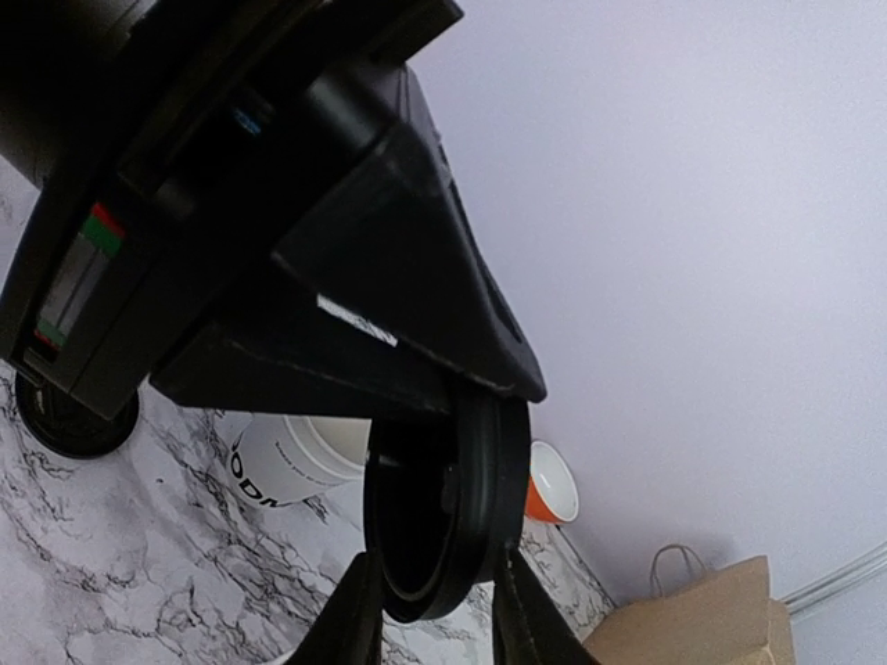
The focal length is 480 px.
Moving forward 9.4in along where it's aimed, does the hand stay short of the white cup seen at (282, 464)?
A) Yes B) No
B) No
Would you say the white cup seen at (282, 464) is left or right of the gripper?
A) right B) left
B) left
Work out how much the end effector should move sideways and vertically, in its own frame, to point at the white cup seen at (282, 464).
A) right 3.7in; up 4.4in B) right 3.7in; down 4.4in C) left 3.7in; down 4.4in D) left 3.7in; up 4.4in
C) left 3.7in; down 4.4in
